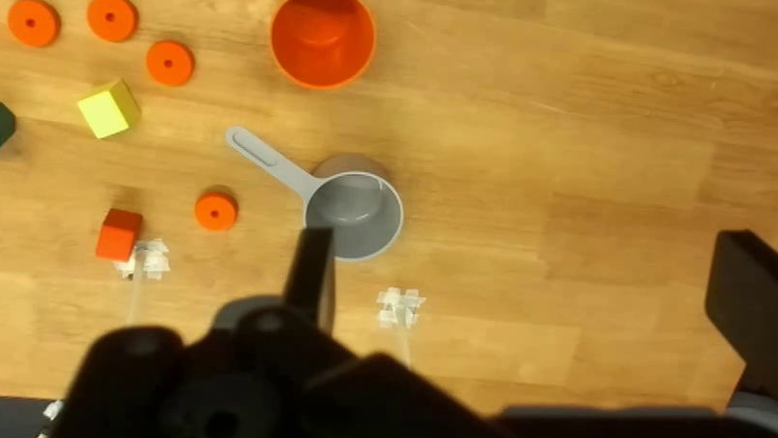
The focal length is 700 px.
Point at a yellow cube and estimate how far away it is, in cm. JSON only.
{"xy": [110, 108], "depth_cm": 56.2}
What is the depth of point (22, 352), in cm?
67.7
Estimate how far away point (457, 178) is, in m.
0.662
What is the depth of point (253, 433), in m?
0.114
